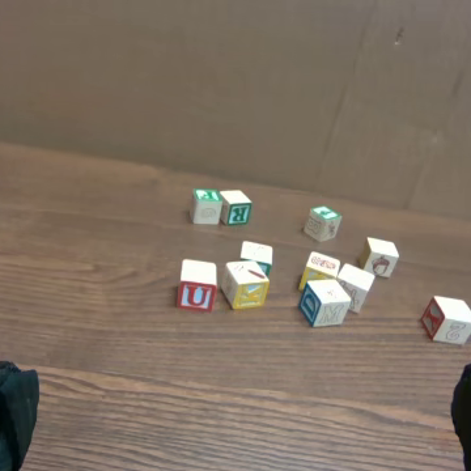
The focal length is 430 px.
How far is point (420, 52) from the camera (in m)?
0.53
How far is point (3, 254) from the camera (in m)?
0.38
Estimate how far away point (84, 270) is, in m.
0.38
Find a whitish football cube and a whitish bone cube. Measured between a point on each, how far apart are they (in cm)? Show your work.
Whitish football cube: at (450, 321), depth ≈ 37.1 cm
Whitish bone cube: at (380, 255), depth ≈ 44.7 cm
Difference across the image ≈ 6.5 cm
Depth difference = 44.7 − 37.1 = 7.6 cm
Total distance = √(difference across the image² + depth difference²) = √(6.5² + 7.6²) = 10.0 cm
